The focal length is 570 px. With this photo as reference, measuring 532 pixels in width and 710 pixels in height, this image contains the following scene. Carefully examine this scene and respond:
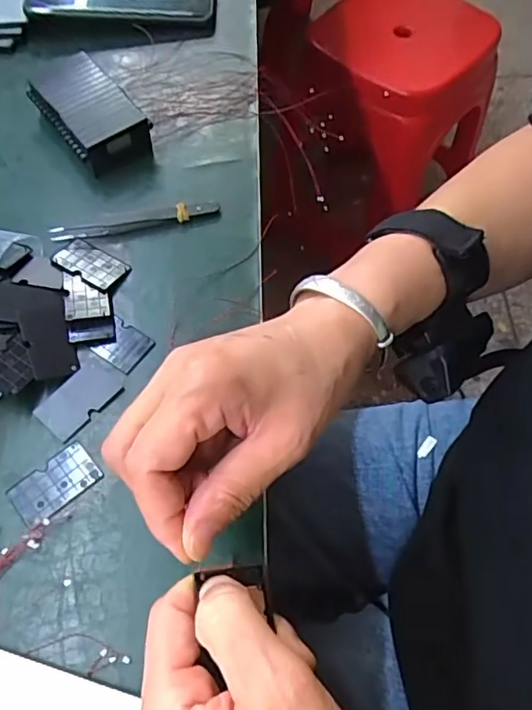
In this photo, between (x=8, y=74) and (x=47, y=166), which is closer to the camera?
(x=47, y=166)

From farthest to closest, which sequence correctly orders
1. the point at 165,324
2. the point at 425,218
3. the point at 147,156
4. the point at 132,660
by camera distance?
1. the point at 147,156
2. the point at 165,324
3. the point at 425,218
4. the point at 132,660

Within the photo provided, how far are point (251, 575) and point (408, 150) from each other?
0.960 m

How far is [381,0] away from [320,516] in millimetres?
916

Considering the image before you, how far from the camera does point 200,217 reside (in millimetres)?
399

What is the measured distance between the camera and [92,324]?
1.168 ft

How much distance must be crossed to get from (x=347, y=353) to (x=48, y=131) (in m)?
0.332

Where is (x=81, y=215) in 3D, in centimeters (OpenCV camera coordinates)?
(-13.3, -10.0, 40.5)

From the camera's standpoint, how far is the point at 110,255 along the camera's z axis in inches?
15.21

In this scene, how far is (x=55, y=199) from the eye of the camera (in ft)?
1.375

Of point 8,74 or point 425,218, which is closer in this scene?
point 425,218

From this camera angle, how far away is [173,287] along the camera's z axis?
1.221 feet

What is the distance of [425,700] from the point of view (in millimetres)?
390

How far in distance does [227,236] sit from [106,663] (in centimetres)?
26.9

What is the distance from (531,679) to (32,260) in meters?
0.371

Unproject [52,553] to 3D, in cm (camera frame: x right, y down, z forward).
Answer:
(-11.4, 10.6, 29.3)

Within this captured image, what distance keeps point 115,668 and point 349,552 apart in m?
0.233

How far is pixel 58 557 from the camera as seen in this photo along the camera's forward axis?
293mm

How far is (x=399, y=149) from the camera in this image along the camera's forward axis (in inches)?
40.75

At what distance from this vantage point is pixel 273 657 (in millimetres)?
185

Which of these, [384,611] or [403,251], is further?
[384,611]

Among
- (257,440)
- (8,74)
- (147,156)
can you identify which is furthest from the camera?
(8,74)

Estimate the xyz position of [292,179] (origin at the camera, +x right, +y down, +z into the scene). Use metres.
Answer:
(0.021, -0.143, 0.472)
